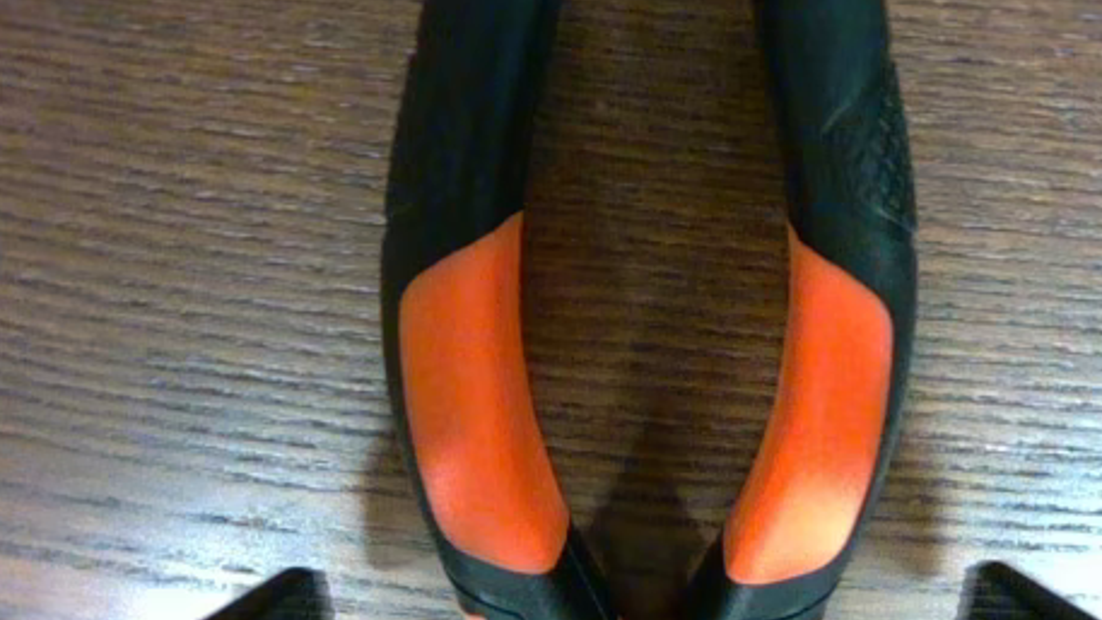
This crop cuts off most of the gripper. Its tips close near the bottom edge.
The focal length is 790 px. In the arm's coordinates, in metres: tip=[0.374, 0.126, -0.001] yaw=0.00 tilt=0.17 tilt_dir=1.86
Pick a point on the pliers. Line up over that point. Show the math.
Pliers: at (529, 582)
Spot straight below the gripper: (643, 596)
Gap right in the picture ~ -0.012 m
Gap up in the picture ~ 0.008 m
Picture right, in the arm's axes = (cos(yaw), sin(yaw)) = (cos(0.00), sin(0.00)) = (1.000, 0.000)
Picture up, in the arm's axes = (-sin(yaw), cos(yaw)) = (0.000, 1.000)
Move = gap right * picture right + gap up * picture up = -0.012 * (1.000, 0.000) + 0.008 * (0.000, 1.000) = (-0.012, 0.008) m
Goal = tip + move = (0.374, 0.126) + (-0.012, 0.008) = (0.362, 0.134) m
Distance to move = sqrt((-0.012)**2 + 0.008**2) = 0.014 m
Lined up before moving (within 0.02 m)? 0.014 < 0.02, so yes
